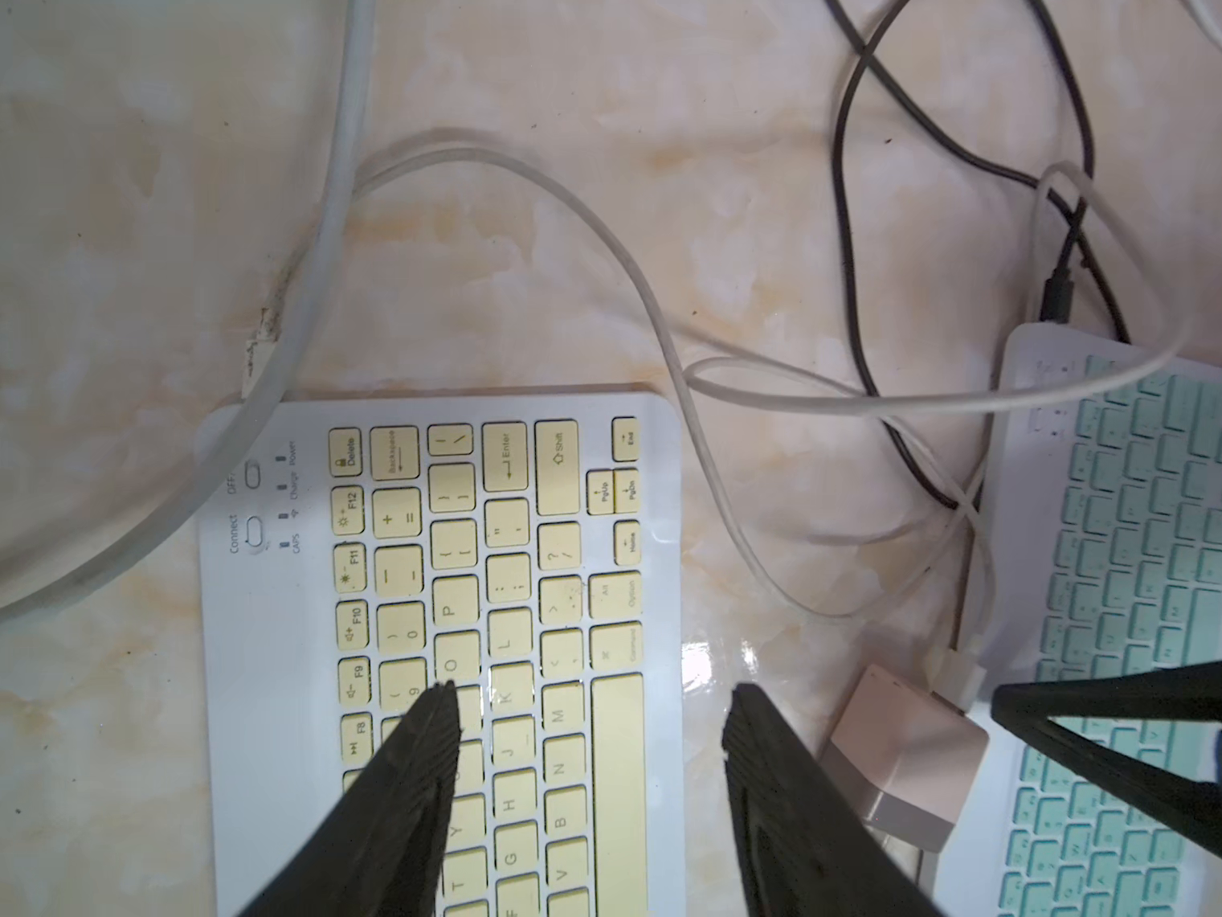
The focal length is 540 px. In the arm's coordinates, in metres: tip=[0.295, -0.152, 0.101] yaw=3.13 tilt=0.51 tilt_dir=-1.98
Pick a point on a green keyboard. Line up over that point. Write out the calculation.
Green keyboard: pixel (1165, 440)
Where the gripper would land: (530, 578)
Offset right in the image ≈ 0.270 m
Offset up in the image ≈ 0.039 m
Image right, in the arm's axes = (cos(yaw), sin(yaw)) = (cos(3.13), sin(3.13)) = (-1.000, 0.012)
Image up, in the arm's axes = (-sin(yaw), cos(yaw)) = (-0.012, -1.000)
Move = offset right · image right + offset up · image up = 0.270 · (-1.000, 0.012) + 0.039 · (-0.012, -1.000) = (-0.270, -0.036) m
Goal = tip + move = (0.295, -0.152) + (-0.270, -0.036) = (0.025, -0.188) m
Distance to move = √((-0.270)² + (-0.036)²) = 0.272 m
Already lined up (within 0.02 m)? 0.272 ≥ 0.02, so no
